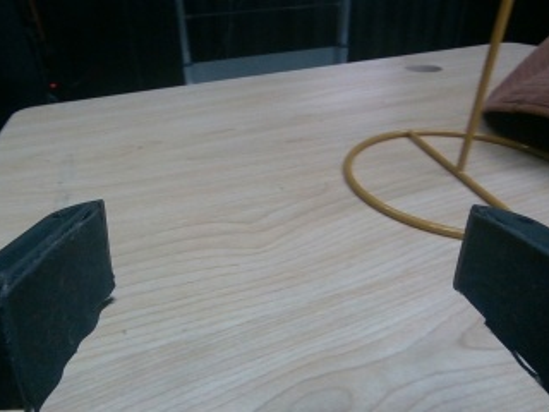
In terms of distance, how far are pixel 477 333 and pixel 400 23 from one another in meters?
2.581

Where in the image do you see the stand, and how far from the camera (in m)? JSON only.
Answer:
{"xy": [482, 84], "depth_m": 0.250}

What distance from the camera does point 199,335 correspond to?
16.3 cm

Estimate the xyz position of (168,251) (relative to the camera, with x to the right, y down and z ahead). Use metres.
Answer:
(-0.061, 0.026, 0.212)

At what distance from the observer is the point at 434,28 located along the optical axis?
95.27 inches

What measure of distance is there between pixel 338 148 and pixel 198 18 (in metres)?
1.801

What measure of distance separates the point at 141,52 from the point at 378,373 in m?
1.815

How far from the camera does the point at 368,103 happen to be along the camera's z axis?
1.394 ft

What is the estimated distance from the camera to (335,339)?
6.34 inches

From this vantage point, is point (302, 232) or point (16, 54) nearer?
point (302, 232)

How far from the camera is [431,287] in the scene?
0.610 feet

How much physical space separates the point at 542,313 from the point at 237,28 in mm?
2093

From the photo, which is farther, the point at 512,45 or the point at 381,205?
the point at 512,45

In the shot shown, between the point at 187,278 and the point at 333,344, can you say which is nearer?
the point at 333,344

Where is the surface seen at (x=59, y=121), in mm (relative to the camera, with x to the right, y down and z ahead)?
(-254, -100, 421)

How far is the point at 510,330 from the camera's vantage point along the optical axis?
3.24 inches

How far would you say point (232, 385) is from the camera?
0.143 metres

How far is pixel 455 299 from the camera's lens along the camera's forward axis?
0.588ft
